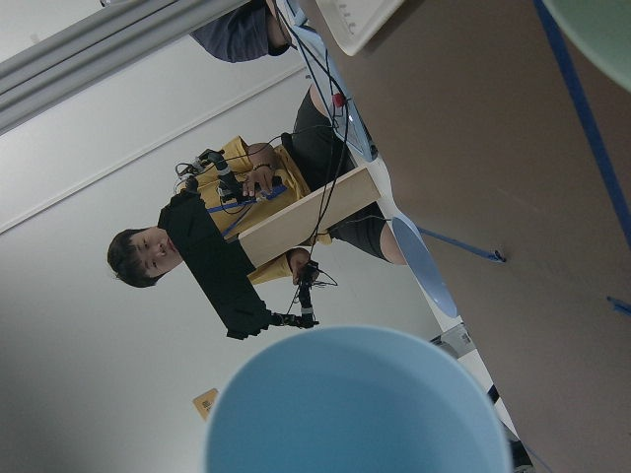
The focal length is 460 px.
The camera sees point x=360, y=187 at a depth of 123.6 centimeters.
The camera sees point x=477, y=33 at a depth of 28.1 centimeters.
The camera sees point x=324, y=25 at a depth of 54.4 centimeters.
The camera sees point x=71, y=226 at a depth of 238.8 centimeters.
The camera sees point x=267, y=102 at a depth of 242.6 centimeters.
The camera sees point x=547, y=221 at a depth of 32.2 centimeters.
